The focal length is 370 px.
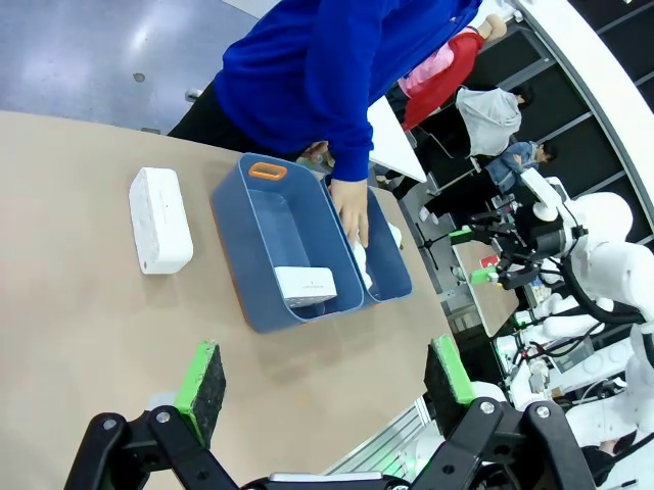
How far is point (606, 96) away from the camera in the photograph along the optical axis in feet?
9.811

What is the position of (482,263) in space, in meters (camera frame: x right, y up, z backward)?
(0.943, -0.080, -2.102)

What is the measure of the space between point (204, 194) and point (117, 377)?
32.9cm

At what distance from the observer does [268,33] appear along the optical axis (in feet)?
2.022

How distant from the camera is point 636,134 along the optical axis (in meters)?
2.861

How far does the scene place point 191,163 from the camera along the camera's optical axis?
0.587 metres

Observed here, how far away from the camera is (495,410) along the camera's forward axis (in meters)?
0.092

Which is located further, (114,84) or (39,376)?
(114,84)

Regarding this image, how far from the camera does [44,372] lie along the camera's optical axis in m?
0.296

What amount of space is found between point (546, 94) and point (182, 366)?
451.7 centimetres

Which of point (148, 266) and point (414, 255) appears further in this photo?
point (414, 255)

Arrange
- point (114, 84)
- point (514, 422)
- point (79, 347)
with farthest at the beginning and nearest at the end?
point (114, 84)
point (79, 347)
point (514, 422)

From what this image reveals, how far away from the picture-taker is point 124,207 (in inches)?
18.02

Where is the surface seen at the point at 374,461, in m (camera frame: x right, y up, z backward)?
(0.118, -0.518, -0.802)

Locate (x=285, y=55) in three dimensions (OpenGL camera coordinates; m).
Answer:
(-0.076, 0.365, -0.626)

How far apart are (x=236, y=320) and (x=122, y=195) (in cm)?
24.6

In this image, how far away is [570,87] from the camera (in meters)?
3.281

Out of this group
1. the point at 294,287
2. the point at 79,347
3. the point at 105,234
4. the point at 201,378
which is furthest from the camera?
the point at 294,287

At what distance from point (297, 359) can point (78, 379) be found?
34.8 cm

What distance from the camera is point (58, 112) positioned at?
1219mm

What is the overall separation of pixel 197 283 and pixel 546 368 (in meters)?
2.615

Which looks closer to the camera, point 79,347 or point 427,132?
point 79,347

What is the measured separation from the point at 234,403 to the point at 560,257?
1.791 feet
